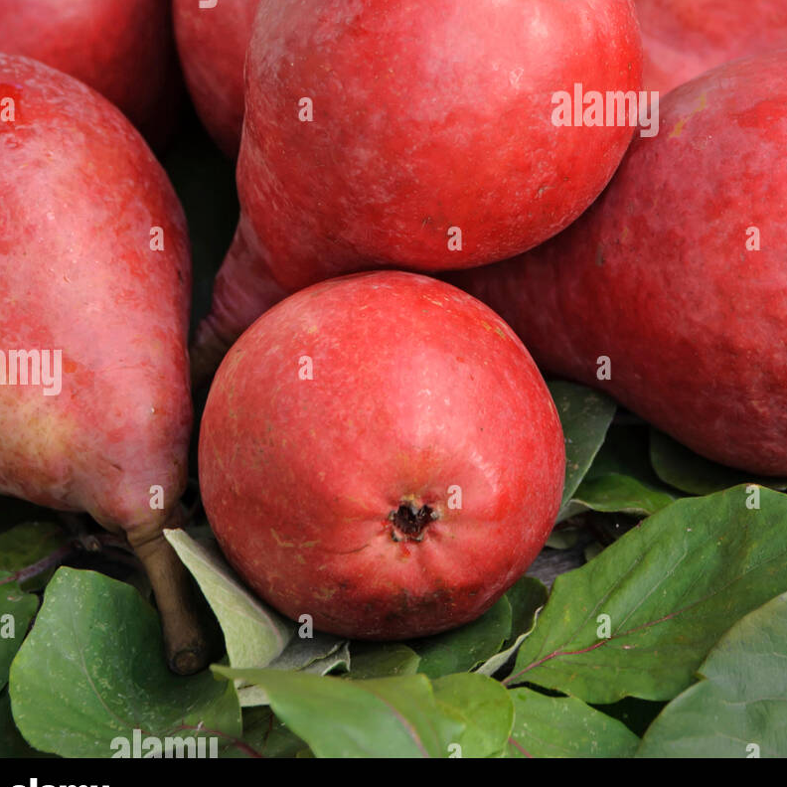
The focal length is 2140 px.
Okay, the point at (656, 14) versus the pear stem at (176, 605): which one's closer to the camera?
the pear stem at (176, 605)
Depth reading at the point at (360, 96)?
350 mm
Find the real distance, not the image one, between the pear stem at (176, 605) and the point at (364, 381).
55 mm
I'd like the distance from the camera to the point at (389, 532).
342 mm
Tell me the distance between the camera and the point at (364, 381).
343 mm
Q: distance between the point at (360, 96) and the point at (656, 14)?
95 mm
